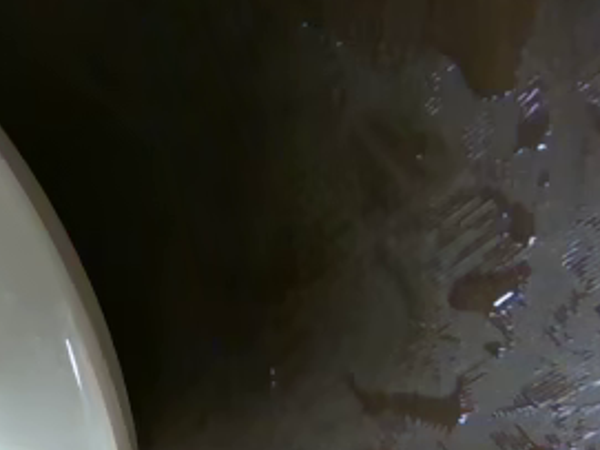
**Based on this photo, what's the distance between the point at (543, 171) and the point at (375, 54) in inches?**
The distance separating the point at (543, 171) and the point at (375, 54) is roughly 0.9 inches.

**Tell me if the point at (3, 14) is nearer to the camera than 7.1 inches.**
Yes

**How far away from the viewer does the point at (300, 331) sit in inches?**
The camera sees the point at (300, 331) at a depth of 3.8 inches.

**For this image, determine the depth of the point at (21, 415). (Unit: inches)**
Seen from the camera, the point at (21, 415) lies at a depth of 4.1 inches.

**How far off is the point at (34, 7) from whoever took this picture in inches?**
The range from the camera to the point at (34, 7) is 3.6 inches.

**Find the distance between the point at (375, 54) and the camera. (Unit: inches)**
The distance between the lens and the point at (375, 54) is 3.5 inches.

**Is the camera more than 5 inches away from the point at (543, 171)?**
No

